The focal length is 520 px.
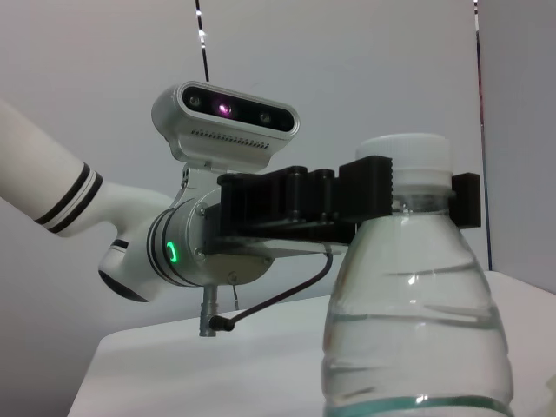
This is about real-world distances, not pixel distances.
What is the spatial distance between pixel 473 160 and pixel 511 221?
0.109 m

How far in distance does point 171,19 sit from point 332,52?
0.746ft

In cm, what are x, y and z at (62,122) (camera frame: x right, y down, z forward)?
(-30.0, -11.7, 71.7)

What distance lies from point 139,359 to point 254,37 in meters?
0.454

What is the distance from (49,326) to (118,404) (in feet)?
0.881

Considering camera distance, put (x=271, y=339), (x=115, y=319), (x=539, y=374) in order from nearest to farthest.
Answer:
(x=539, y=374) < (x=271, y=339) < (x=115, y=319)

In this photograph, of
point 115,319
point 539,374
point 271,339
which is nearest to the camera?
point 539,374

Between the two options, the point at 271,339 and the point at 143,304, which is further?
the point at 143,304

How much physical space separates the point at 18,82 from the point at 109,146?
0.451 ft

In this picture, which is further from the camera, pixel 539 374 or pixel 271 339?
pixel 271 339

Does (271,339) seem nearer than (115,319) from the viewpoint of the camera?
Yes

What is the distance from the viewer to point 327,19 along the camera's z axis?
2.463 ft

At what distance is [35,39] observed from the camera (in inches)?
27.41

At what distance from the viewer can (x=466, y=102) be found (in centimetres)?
80.1

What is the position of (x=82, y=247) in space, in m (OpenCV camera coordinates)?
(-0.281, 0.052, 0.737)

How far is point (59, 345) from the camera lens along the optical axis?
75.3 centimetres

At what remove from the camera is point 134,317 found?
2.507ft

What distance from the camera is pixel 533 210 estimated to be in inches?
28.51

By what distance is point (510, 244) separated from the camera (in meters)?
0.788

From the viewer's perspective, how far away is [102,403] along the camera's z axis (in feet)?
1.773

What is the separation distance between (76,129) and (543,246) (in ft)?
2.132

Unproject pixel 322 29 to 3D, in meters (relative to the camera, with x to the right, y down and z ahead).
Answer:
(0.055, -0.257, 0.752)

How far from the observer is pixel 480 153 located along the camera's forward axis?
81.6 centimetres
